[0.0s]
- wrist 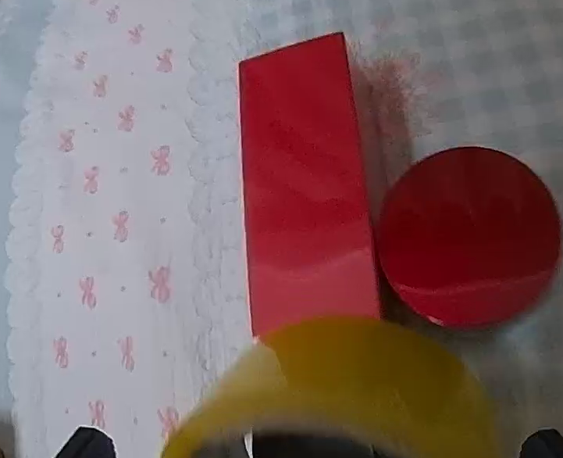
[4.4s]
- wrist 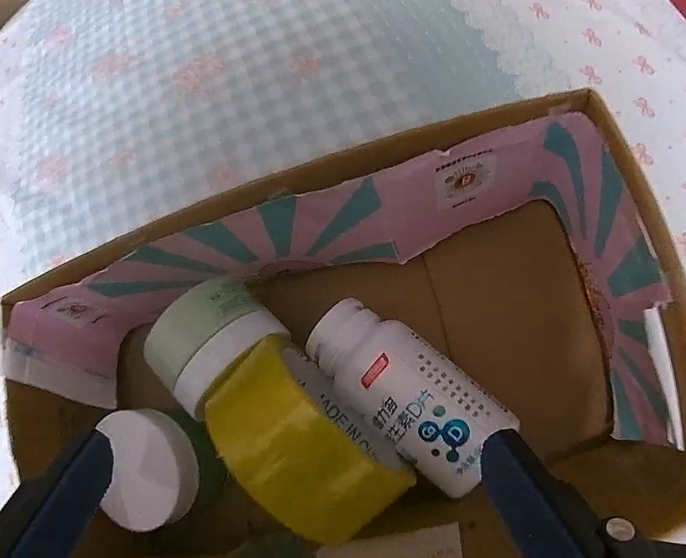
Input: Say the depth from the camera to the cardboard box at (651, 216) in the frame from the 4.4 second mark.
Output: ~12.8 cm
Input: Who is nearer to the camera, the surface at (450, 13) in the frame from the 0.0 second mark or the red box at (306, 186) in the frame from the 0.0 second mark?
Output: The red box at (306, 186) in the frame from the 0.0 second mark
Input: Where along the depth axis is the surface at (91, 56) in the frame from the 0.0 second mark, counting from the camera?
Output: ~28.3 cm
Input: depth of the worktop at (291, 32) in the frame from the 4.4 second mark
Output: ~29.3 cm
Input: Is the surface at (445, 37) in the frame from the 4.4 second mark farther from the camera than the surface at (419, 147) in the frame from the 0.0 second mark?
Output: Yes
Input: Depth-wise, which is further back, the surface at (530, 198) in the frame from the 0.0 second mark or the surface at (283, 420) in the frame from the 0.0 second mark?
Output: The surface at (530, 198) in the frame from the 0.0 second mark
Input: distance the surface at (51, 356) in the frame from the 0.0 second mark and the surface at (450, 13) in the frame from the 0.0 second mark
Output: ~25.2 cm
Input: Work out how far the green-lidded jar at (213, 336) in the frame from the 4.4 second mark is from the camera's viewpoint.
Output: ~19.5 cm
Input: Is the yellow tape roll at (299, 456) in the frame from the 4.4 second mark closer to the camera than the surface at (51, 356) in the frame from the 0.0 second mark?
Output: Yes
